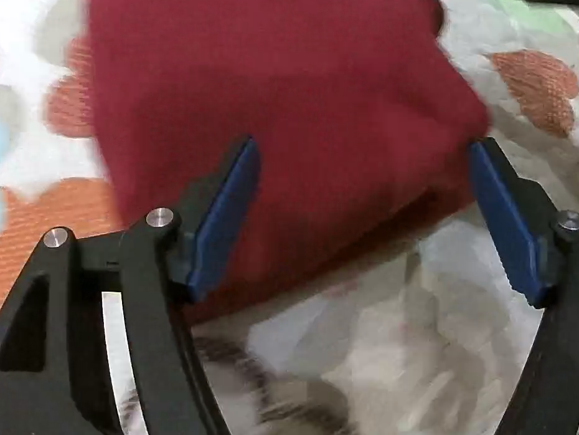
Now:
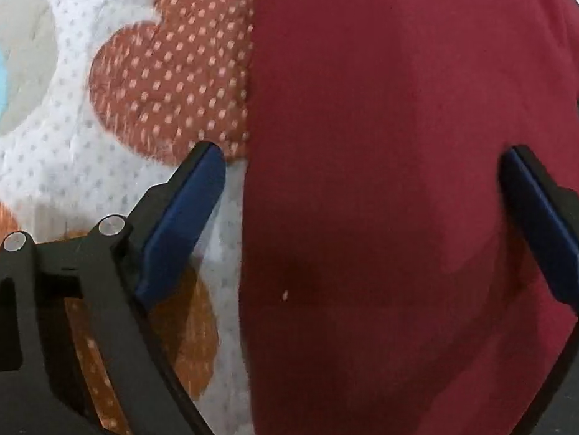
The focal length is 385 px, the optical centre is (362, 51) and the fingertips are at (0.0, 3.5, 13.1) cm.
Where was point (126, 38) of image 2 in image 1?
[60, 88]
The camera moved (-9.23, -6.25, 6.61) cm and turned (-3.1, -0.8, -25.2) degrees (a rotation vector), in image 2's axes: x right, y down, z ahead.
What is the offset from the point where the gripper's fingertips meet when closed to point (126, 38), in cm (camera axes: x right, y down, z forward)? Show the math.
Match in image 1: (60, 88)
Lens distortion: too large to triangulate
Depth ≈ 11.3 cm
Right of the camera ≈ -8.0 cm
Down from the camera ≈ -0.4 cm
From the fingertips = (right, down, depth) − fingertips = (-8.0, -0.4, 11.3) − (0.0, 3.5, 13.1) = (-8.0, -3.9, -1.8) cm
Between the fingers? no
